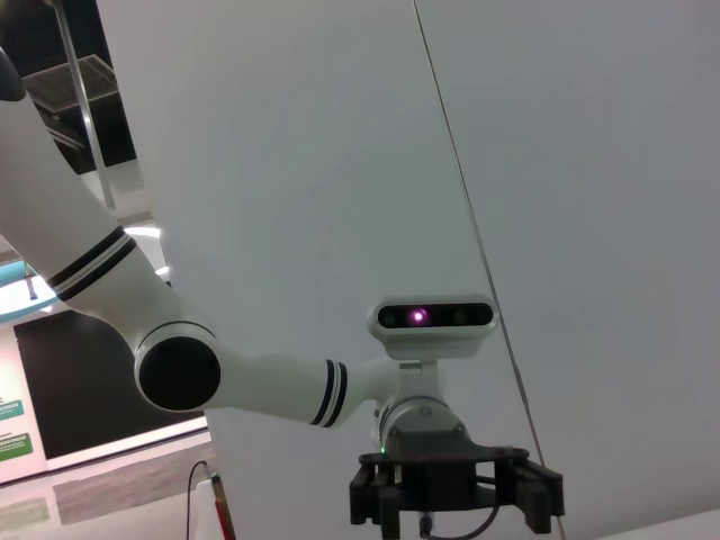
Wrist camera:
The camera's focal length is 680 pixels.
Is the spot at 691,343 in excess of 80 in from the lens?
No
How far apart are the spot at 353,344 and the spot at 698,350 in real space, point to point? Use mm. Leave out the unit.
414
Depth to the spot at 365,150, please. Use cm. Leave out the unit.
86.6
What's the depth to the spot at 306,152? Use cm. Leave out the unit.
87.4
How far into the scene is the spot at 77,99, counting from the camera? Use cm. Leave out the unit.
347.3
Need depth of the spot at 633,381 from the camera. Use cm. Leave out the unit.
82.8
